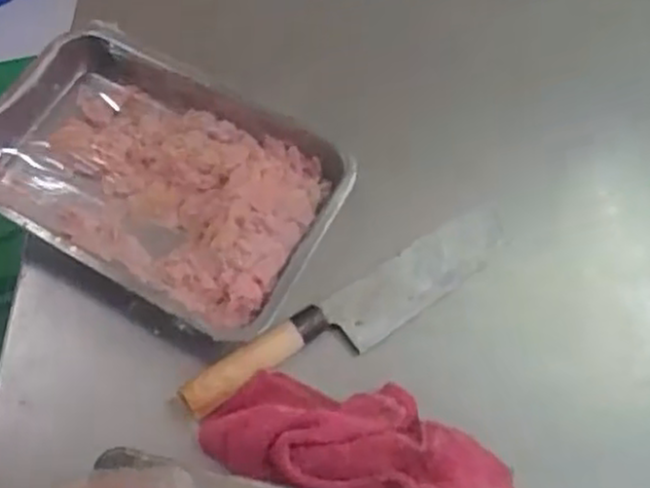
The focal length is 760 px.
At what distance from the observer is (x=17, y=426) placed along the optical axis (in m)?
0.567

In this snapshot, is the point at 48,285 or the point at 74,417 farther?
the point at 48,285

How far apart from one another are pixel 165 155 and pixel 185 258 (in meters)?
0.098

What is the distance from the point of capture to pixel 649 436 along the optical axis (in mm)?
642

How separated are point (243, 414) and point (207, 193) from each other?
194mm

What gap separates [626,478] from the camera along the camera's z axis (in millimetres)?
631

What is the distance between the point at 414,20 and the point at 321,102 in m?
0.151

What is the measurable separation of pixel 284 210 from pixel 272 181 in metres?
0.032

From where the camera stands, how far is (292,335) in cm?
61.1

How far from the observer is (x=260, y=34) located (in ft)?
3.018

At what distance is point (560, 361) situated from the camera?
2.140 feet

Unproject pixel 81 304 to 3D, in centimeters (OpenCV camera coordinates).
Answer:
(-20.6, 5.4, 63.2)

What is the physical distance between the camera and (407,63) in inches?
37.57

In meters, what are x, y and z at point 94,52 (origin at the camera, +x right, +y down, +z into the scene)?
(-0.217, -0.183, 0.691)

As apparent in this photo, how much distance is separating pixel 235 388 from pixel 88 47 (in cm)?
34.8

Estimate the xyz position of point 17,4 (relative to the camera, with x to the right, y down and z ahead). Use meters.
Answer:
(-0.809, -0.636, 1.873)

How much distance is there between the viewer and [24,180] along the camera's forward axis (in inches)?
24.37

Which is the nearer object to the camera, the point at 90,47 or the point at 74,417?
the point at 74,417

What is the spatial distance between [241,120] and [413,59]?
0.325 metres

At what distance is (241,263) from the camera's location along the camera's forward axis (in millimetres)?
609

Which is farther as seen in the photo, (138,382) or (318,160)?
(318,160)
